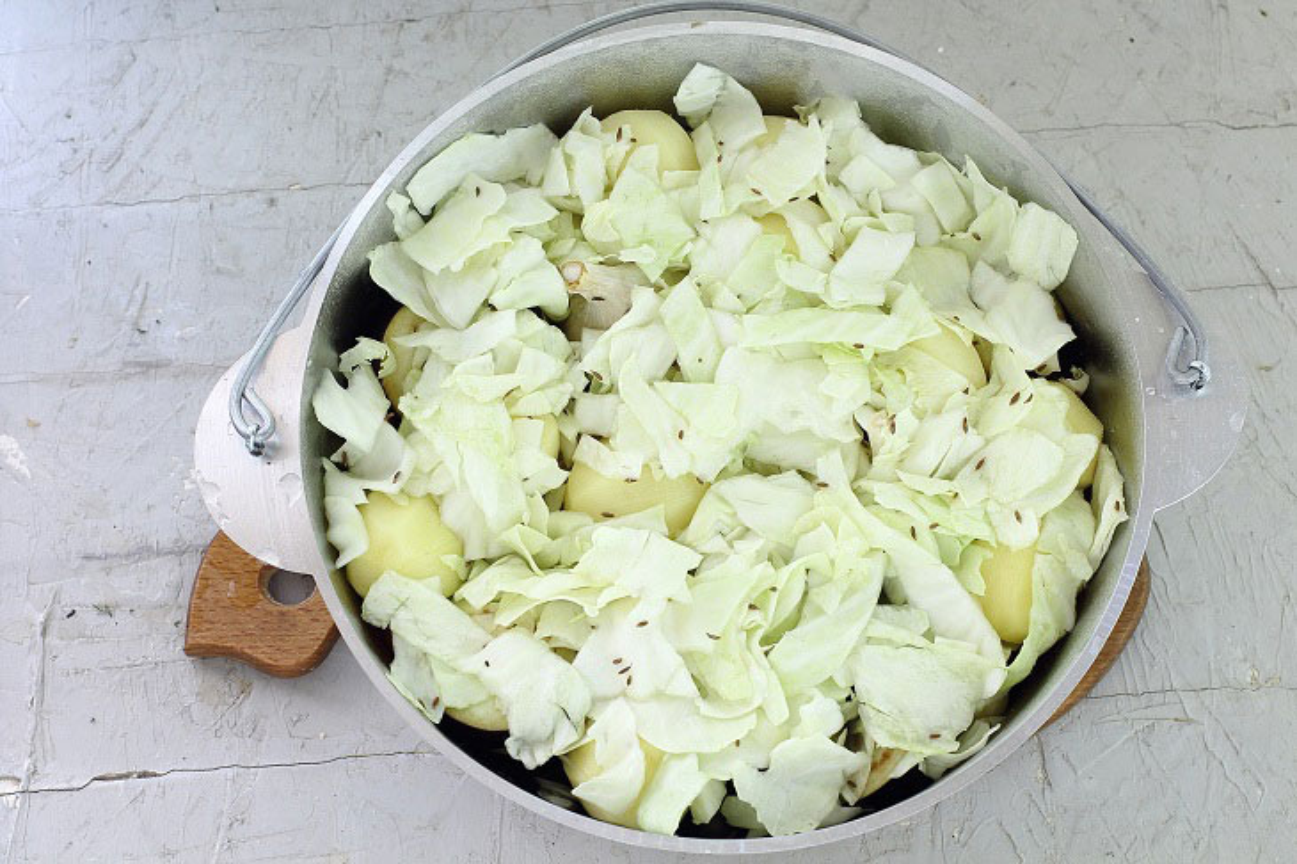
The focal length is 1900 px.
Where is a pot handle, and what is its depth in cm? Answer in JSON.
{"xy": [1177, 404], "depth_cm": 66.0}
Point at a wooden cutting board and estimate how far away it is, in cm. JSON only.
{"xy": [313, 633], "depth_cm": 76.6}
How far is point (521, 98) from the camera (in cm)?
69.1
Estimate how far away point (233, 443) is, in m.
0.652
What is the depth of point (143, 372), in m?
0.828
